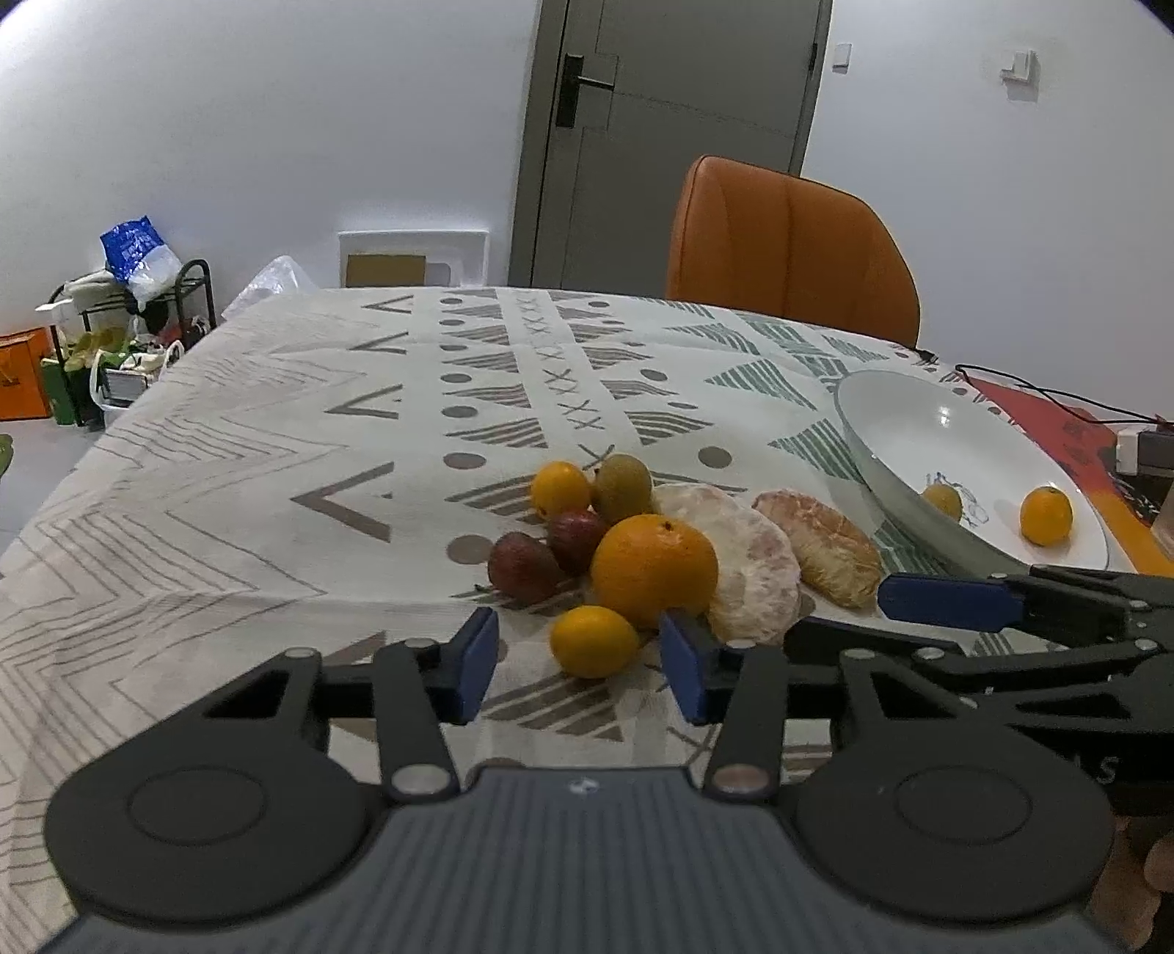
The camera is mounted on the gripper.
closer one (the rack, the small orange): The small orange.
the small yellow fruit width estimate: 25 mm.
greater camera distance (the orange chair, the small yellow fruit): The orange chair.
